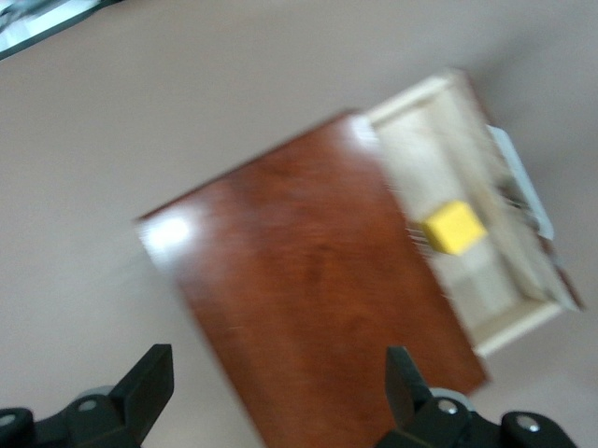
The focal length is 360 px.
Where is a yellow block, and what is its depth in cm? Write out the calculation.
Pixel: (453, 228)
Edge pixels: (431, 246), (474, 213)
Span in pixels = sqrt((474 - 431)^2 + (246 - 213)^2) = 54 px
True span: about 6.6 cm
Depth = focal length * true span / span in pixels = 360 * 6.6 / 54 = 44.0 cm
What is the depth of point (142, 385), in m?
0.122
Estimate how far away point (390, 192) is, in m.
0.387
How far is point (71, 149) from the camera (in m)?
0.584
